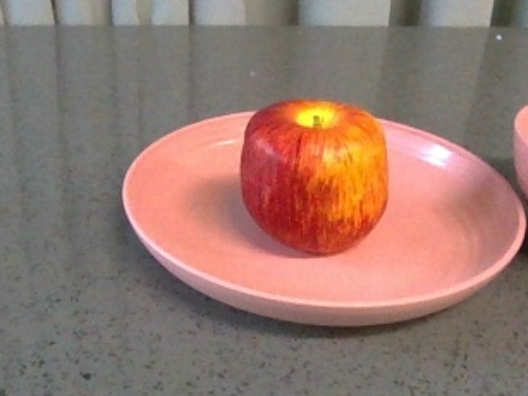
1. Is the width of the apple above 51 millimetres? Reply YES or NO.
YES
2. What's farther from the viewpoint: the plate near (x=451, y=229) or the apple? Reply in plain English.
I'd go with the plate.
